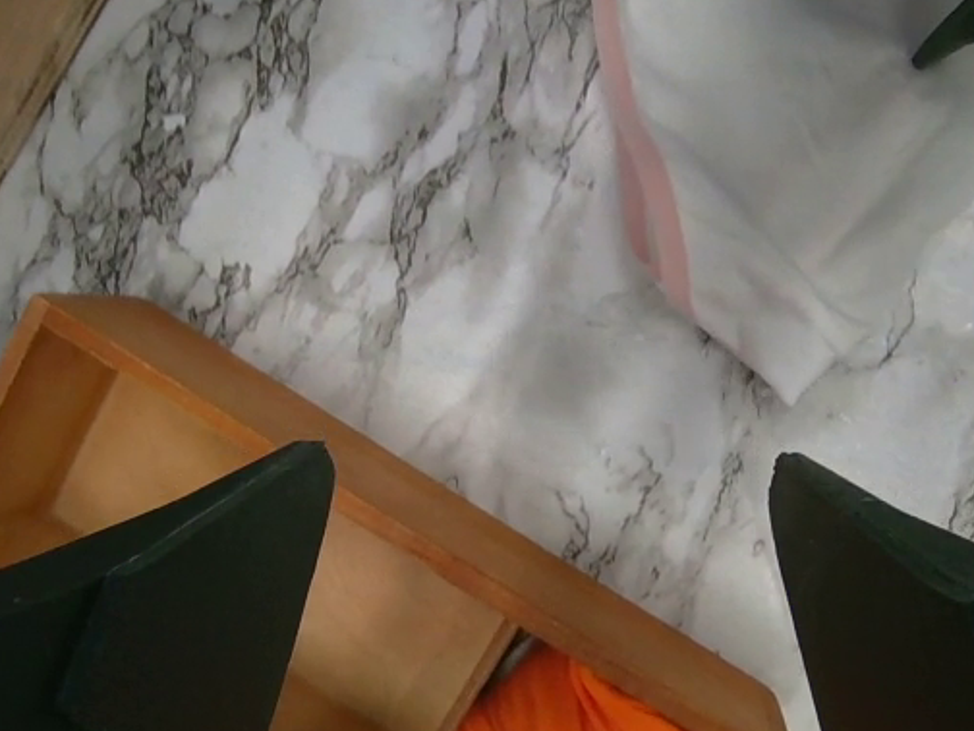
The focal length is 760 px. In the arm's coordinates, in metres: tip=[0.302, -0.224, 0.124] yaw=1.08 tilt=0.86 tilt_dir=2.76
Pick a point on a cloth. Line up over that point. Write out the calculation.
Cloth: at (795, 165)
Spot straight below the gripper: (596, 427)
Error right in the image ~ 0.064 m
Error up in the image ~ 0.084 m
Image right, in the arm's axes = (cos(yaw), sin(yaw)) = (cos(1.08), sin(1.08)) = (0.471, 0.882)
Image up, in the arm's axes = (-sin(yaw), cos(yaw)) = (-0.882, 0.471)
Move = error right * image right + error up * image up = 0.064 * (0.471, 0.882) + 0.084 * (-0.882, 0.471) = (-0.044, 0.096) m
Goal = tip + move = (0.302, -0.224) + (-0.044, 0.096) = (0.258, -0.128) m
Length of the move = sqrt((-0.044)**2 + 0.096**2) = 0.106 m
Lined up to begin with (within 0.02 m)? 0.106 >= 0.02, so no
